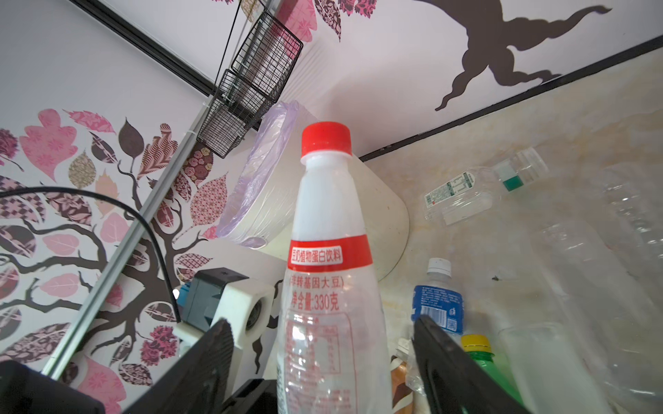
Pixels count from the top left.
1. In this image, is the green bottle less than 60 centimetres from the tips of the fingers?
yes
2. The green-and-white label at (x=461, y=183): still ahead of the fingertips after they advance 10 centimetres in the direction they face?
yes
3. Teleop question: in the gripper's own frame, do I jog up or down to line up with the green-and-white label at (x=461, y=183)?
down
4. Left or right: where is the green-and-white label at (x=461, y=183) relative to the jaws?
right
